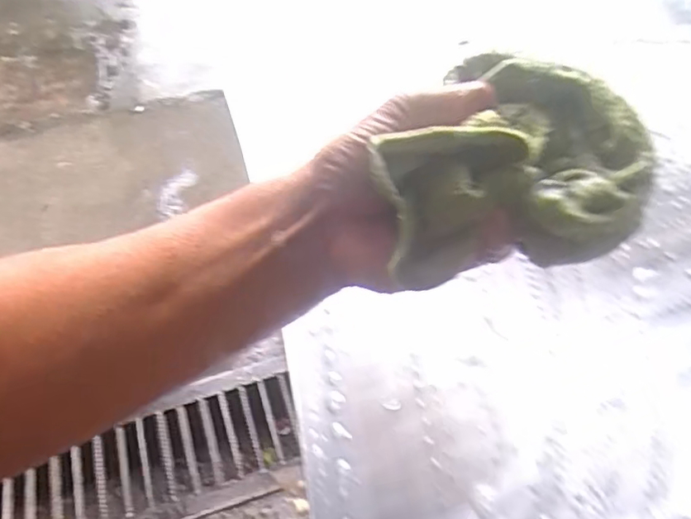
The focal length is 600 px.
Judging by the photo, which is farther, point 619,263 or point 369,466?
point 619,263

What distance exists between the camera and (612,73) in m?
0.619

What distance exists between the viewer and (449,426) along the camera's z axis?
0.356m

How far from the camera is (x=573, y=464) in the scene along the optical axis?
340mm

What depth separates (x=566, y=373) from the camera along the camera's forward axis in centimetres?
37.5

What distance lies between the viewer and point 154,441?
1.371 m

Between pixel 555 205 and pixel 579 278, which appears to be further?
pixel 579 278

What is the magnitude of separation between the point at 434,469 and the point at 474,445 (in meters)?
0.027

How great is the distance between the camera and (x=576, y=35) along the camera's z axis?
0.550 meters

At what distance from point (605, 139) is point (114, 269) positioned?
0.218 meters

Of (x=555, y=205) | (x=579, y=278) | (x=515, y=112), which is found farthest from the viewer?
(x=579, y=278)

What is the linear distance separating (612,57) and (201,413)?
3.655ft

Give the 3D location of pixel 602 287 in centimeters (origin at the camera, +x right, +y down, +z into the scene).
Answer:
(17.5, 1.9, 40.7)

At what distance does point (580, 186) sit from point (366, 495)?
20.3cm

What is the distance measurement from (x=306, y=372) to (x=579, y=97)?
0.232 m

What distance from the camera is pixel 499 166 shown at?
0.236m

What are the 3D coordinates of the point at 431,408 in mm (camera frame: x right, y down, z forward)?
(52, 90, 363)

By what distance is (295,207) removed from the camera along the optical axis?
0.277 m

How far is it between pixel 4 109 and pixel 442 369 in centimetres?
236.6

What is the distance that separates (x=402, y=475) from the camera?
1.115ft

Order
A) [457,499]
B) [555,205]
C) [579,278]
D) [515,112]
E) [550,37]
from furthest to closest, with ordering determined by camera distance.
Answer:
[550,37]
[579,278]
[457,499]
[515,112]
[555,205]

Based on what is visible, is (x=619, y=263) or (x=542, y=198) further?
(x=619, y=263)

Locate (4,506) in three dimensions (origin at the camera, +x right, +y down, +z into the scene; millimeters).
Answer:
(-733, 530, 1286)
